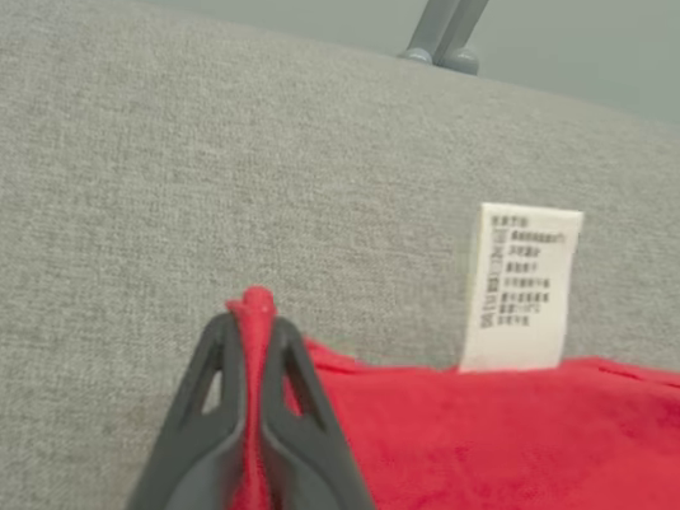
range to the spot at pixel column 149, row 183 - 6.5 in
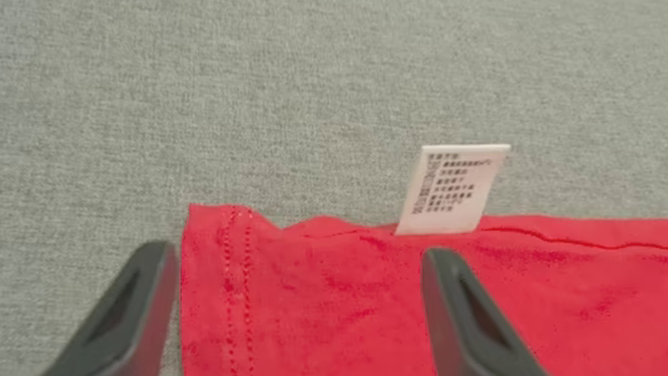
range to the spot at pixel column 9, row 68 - 7.4 in
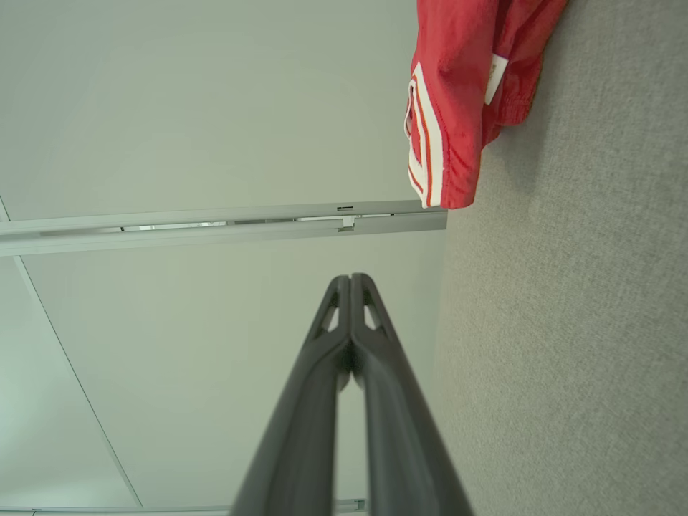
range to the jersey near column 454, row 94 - 7.9 in
